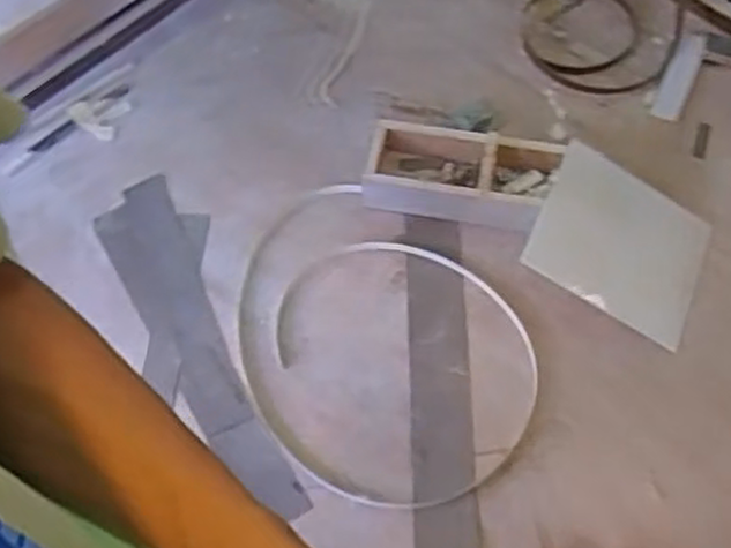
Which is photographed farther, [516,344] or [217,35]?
[217,35]

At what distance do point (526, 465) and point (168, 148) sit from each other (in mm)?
933

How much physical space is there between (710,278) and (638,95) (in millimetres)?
436

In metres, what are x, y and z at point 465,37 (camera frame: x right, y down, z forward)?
(0.217, -0.510, 1.870)

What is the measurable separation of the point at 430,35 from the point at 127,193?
0.720m

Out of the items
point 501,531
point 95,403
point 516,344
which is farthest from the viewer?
point 516,344

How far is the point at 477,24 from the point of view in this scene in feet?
6.224

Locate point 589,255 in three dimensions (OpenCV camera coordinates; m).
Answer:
(0.396, -0.033, 1.515)

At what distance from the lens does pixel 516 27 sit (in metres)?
1.885

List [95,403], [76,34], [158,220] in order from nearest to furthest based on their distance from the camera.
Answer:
[95,403] < [158,220] < [76,34]

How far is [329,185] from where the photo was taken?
163.8 centimetres

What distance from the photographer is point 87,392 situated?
1.328 ft

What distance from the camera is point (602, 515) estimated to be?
1383 millimetres

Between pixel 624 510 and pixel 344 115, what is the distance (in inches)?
36.48

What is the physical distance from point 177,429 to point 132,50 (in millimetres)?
1642

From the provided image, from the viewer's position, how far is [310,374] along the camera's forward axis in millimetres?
1497

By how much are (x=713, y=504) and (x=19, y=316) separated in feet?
4.131

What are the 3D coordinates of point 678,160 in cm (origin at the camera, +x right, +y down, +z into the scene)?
(61.8, -22.4, 168.2)

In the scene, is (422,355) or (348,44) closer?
(422,355)

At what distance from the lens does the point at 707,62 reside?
1.786 metres

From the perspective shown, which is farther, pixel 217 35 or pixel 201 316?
pixel 217 35

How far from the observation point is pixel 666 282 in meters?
1.478

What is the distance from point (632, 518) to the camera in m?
1.383
